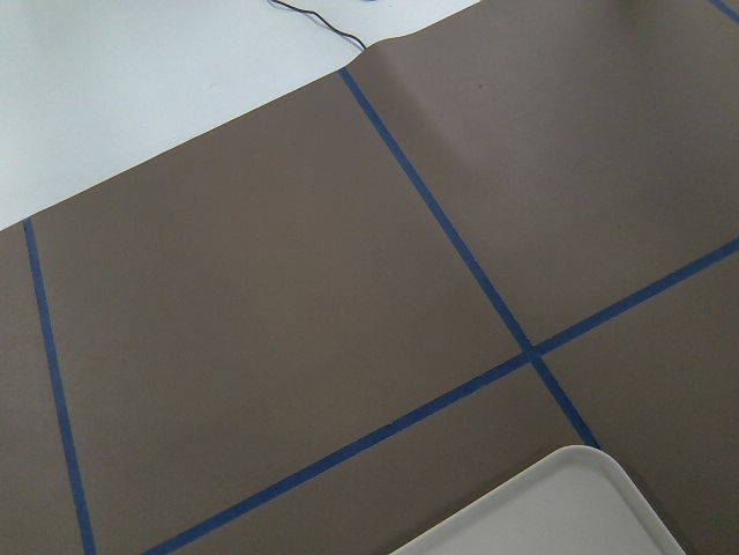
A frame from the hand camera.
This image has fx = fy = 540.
Quick one: depth of the point at (247, 245)? Report lengths in centimeters. 54.7 centimeters.
How far is it from the point at (395, 251) over to the point at (462, 528)? Report lengths in centimeters. 24.7 centimeters.
What is the range offset of the point at (183, 202) behind the point at (314, 409)? Report lengths in centimeters. 12.0 centimeters.
If you stretched a string from the point at (455, 198) straight to the point at (662, 300), how long would it be? Report lengths in centimeters. 20.6 centimeters.
Looking at this photo, what's the depth of the point at (395, 251)? Report lengths in centimeters. 51.8 centimeters.
Is the point at (662, 300) in excess of 60 centimeters from the lens? Answer yes or no. No.
Between the point at (247, 245) and the point at (183, 202), what's the distance? Report lengths in centimeters. 9.9 centimeters.
From where this photo was taken, how far away is the point at (455, 198)? Report lengths in centimeters. 53.3 centimeters.
